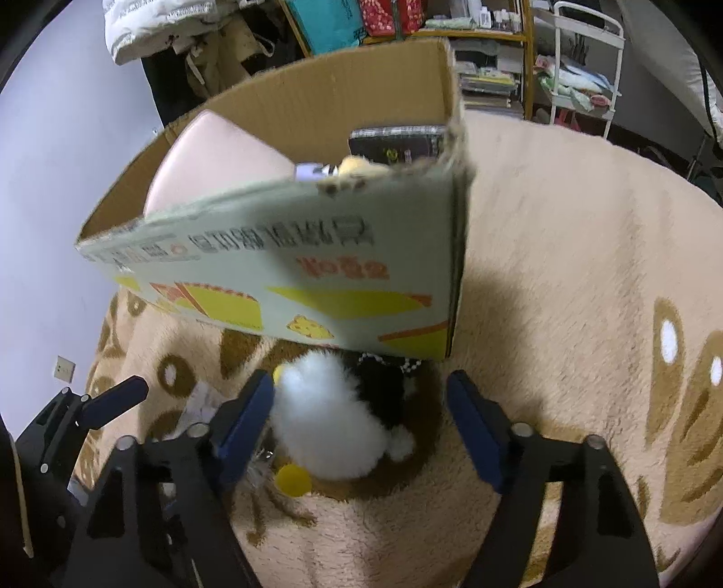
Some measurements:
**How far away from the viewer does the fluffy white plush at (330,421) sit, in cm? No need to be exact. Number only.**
10

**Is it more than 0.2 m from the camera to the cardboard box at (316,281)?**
no

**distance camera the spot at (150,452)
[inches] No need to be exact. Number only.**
2

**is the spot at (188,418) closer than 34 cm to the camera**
yes

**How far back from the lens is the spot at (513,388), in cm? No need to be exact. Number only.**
12

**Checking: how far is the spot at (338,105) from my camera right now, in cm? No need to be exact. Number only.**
15

